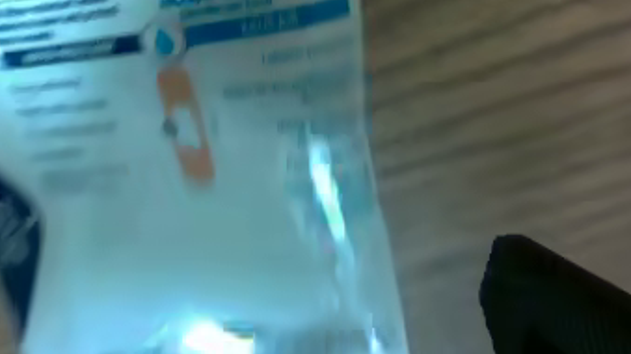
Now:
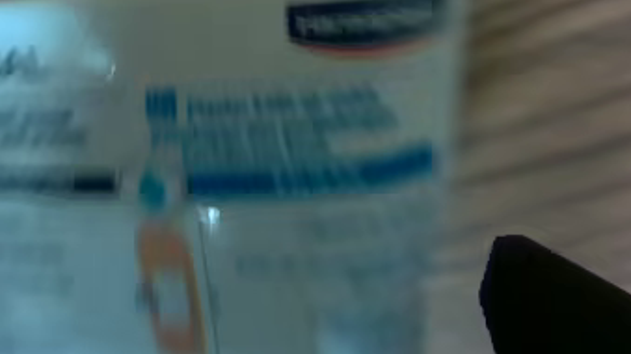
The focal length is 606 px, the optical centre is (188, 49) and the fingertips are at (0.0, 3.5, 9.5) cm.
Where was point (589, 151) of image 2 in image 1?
[530, 58]
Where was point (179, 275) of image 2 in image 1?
[186, 103]
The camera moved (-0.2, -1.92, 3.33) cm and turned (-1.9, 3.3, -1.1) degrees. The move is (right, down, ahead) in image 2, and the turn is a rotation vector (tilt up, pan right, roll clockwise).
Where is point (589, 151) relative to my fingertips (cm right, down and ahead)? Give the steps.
Same point in image 1: (530, 58)
Lens distortion: small
Corrected for the turn = (530, 58) rotated by (1.9, -3.3, 1.1) degrees = (485, 44)
Shift in y = 44 - 151 = -107 px
Pixels from centre = 44 - 49 = -5 px
Depth = (focal length * move down - pixels from centre * move ahead) / shift = (606 * (-1.92) - (-5) * 3.33) / (-107) = (-1163.52 - (-16.65)) / (-107) = -1146.87 / (-107) = 10.7 cm
Right of the camera = (x - centre x) * depth / focal length = (589 - 188) * 10.7 / 606 = 7.1 cm
Down from the camera = (y - centre y) * depth / focal length = (151 - 49) * 10.7 / 606 = 1.8 cm
From the fingertips = (right, down, depth) - fingertips = (7.1, 1.8, 10.7) - (0.0, 3.5, 9.5) = (7.1, -1.7, 1.2) cm
Between the fingers? no
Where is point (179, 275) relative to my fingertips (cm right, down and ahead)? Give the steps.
Same point in image 1: (186, 103)
Lens distortion: small
Corrected for the turn = (186, 103) rotated by (1.9, -3.3, 1.1) degrees = (150, 82)
Shift in y = 82 - 275 = -193 px
Pixels from centre = 82 - 49 = 33 px
Depth = (focal length * move down - pixels from centre * move ahead) / shift = (606 * (-1.92) - 33 * 3.33) / (-193) = (-1163.52 - 109.89) / (-193) = -1273.41 / (-193) = 6.6 cm
Right of the camera = (x - centre x) * depth / focal length = (179 - 188) * 6.6 / 606 = -0.1 cm
Down from the camera = (y - centre y) * depth / focal length = (275 - 49) * 6.6 / 606 = 2.5 cm
From the fingertips = (right, down, depth) - fingertips = (-0.1, 2.5, 6.6) - (0.0, 3.5, 9.5) = (-0.1, -1.0, -2.9) cm
Between the fingers? no
